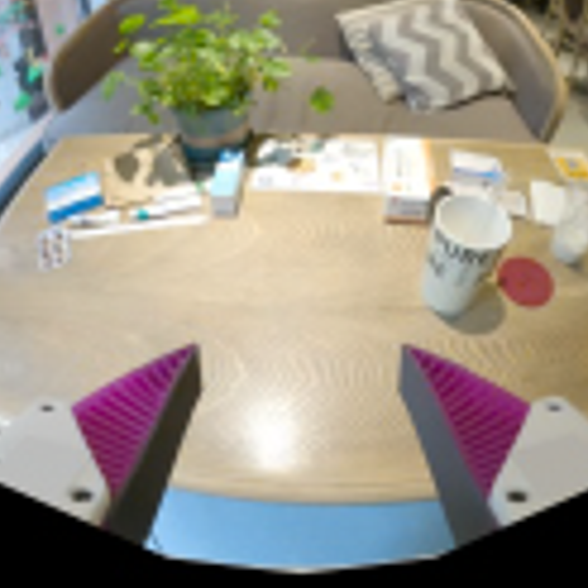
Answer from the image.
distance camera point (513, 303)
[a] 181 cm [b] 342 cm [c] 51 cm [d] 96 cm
c
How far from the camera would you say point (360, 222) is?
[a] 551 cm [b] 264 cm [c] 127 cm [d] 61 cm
d
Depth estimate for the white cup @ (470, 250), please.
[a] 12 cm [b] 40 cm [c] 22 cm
b
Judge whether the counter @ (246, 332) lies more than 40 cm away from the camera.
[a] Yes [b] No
a
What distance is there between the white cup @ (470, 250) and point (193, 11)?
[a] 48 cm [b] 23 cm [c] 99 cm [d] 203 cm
a
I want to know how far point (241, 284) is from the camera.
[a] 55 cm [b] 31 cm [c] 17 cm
a
